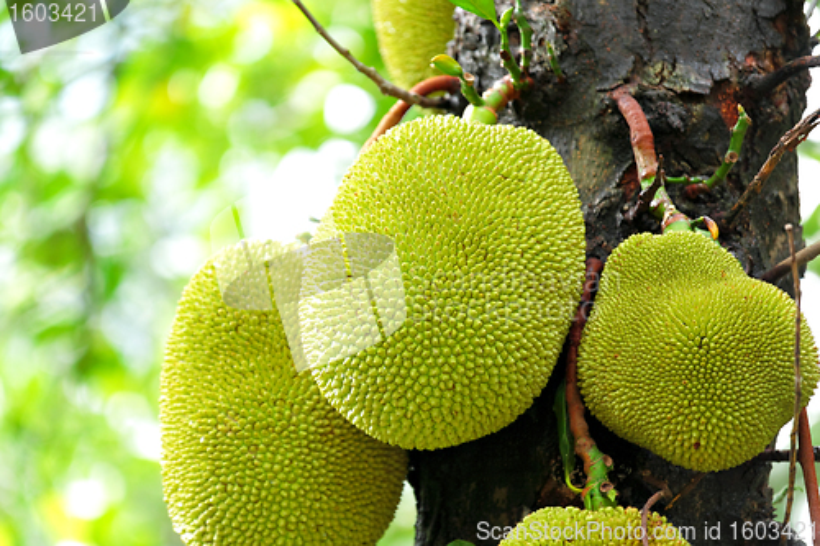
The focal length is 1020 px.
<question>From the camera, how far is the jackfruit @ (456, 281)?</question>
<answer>About 105.6 cm</answer>
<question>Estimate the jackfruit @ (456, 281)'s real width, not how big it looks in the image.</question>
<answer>About 27.8 cm</answer>
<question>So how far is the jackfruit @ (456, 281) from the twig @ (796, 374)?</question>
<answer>About 34.2 cm</answer>
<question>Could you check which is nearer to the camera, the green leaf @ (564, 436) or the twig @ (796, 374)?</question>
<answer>The twig</answer>
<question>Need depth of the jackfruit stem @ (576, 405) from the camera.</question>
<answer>About 110.4 cm</answer>
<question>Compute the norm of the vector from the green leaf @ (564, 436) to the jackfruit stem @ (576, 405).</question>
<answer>About 3.8 cm</answer>
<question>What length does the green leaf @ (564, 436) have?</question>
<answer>About 12.1 cm</answer>
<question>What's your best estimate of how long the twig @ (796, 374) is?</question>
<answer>About 27.4 cm</answer>
